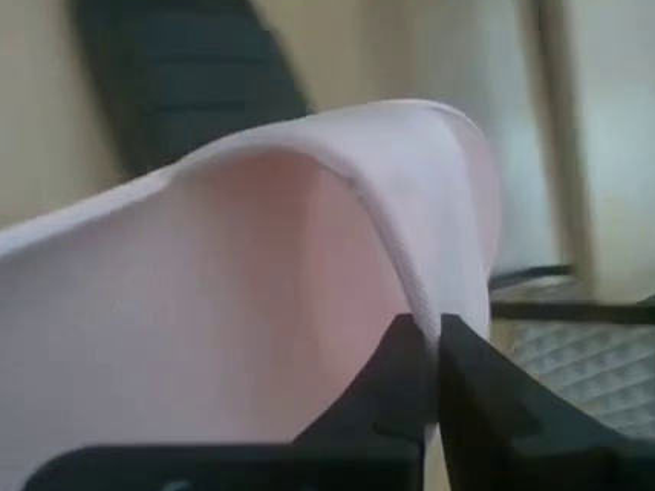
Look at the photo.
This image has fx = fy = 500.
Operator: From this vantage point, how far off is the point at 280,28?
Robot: Around 309 millimeters.
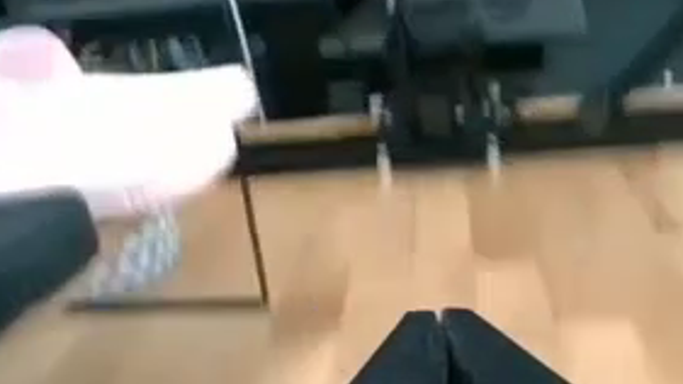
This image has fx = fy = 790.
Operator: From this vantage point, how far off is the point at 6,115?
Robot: Around 422 millimeters.
